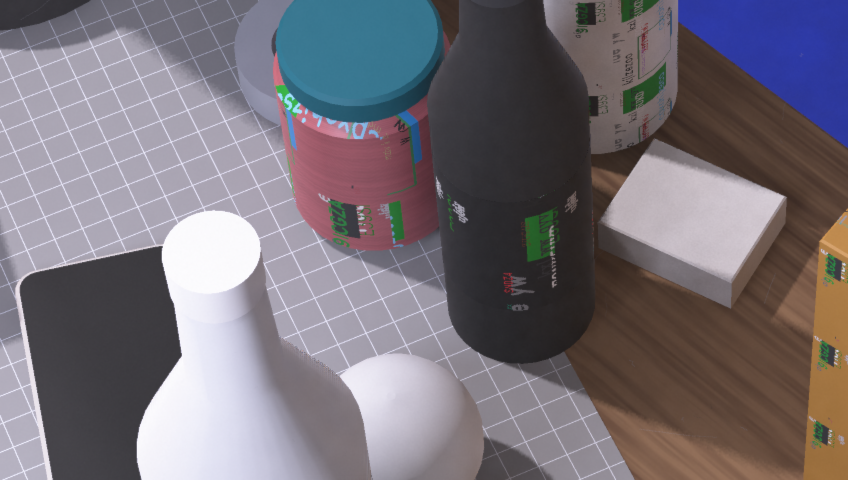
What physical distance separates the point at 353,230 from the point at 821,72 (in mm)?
1171

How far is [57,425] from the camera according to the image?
4.339 feet

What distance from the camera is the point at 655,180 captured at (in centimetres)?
135.6

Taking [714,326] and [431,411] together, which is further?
[714,326]

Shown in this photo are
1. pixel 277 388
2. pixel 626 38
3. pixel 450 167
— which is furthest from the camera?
pixel 626 38

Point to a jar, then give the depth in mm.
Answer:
(360, 117), 1289 mm

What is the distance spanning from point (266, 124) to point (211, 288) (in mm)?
409

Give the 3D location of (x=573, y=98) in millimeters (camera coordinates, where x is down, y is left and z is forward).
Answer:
(-52, -55, 1221)

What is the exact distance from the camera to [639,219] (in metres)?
1.346

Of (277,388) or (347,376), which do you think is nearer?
(277,388)

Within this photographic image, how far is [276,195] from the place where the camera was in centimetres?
138.7

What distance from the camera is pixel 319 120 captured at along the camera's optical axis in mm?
1298

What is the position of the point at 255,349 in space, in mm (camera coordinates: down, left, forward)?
(34, 52, 1036)

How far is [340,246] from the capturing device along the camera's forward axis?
4.498ft

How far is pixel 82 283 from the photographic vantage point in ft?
4.458

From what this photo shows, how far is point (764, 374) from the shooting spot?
1326 mm

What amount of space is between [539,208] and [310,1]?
136 millimetres

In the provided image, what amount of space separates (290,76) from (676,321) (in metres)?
0.188
